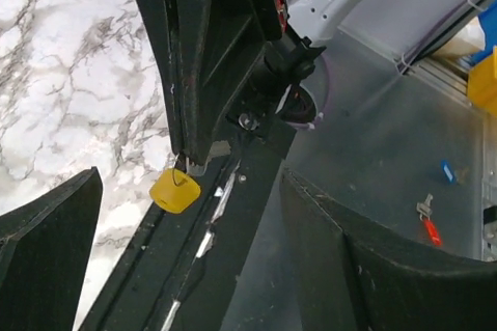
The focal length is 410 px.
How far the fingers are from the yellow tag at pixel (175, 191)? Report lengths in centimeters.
5.6 centimeters

